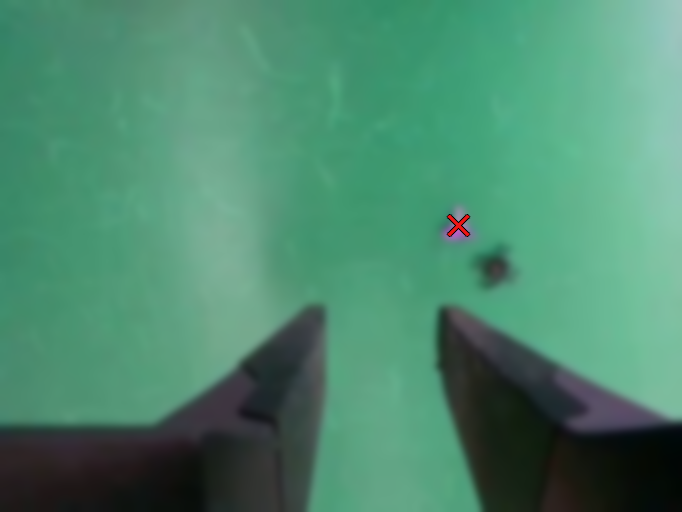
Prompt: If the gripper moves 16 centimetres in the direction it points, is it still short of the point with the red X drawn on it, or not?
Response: yes

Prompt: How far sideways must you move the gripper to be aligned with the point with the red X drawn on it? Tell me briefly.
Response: Should be 6.3 centimetres right.

